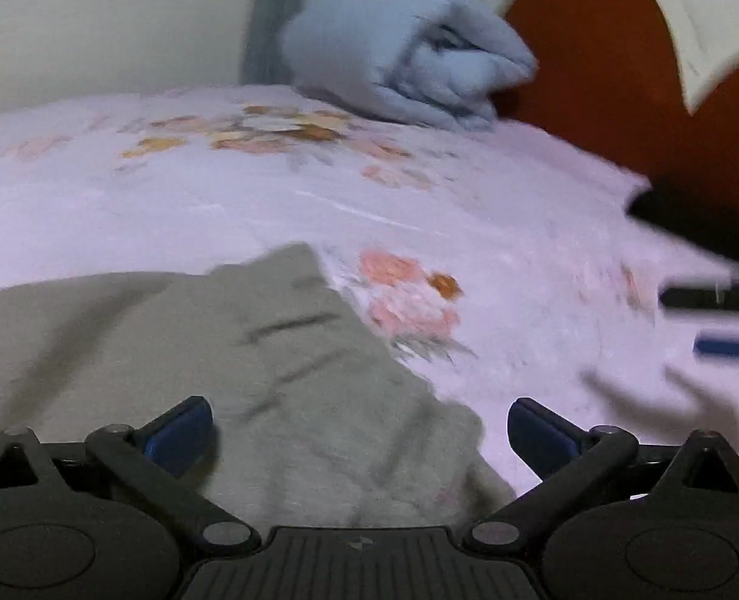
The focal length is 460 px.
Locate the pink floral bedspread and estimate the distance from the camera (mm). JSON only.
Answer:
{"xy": [239, 199], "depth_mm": 490}

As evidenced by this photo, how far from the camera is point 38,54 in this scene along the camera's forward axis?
110.1 centimetres

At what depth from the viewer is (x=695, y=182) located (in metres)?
0.848

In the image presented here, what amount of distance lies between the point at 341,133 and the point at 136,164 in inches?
16.96

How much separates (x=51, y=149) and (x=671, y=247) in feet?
3.453

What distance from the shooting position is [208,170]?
0.558 metres

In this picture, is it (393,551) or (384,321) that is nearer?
(393,551)

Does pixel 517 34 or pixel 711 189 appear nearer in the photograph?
pixel 711 189

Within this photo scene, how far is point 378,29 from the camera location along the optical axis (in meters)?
0.869

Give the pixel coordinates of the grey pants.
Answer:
[129, 358]

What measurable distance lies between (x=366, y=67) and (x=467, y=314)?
2.389 ft

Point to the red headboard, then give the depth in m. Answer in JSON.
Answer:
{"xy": [607, 52], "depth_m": 0.926}

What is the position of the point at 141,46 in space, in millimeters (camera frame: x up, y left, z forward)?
(921, 830, 1331)

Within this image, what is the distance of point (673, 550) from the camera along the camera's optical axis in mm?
48

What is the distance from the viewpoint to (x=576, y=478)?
76mm

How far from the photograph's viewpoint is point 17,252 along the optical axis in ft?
1.060

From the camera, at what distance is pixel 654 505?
6.0cm

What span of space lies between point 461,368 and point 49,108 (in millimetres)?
1152

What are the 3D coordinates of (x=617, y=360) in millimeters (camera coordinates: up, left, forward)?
(-52, -211, 346)

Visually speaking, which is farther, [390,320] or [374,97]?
[374,97]
